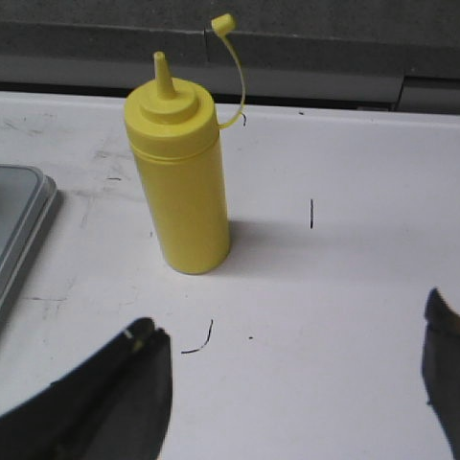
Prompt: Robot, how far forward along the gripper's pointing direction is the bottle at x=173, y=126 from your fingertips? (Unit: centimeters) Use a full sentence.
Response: Along where the gripper points, the separation between its tips and the bottle at x=173, y=126 is 20.3 cm.

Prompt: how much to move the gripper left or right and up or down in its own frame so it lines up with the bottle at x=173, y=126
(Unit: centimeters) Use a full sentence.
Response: Aligning the claw with the bottle at x=173, y=126 in gripper coordinates takes 7.5 cm left and 2.0 cm up.

